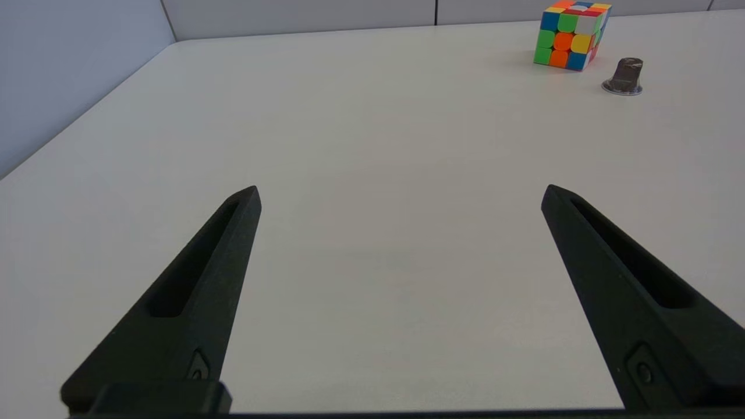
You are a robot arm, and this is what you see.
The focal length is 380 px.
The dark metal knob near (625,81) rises 0.03 m from the work surface.
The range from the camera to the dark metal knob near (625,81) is 0.36 m.
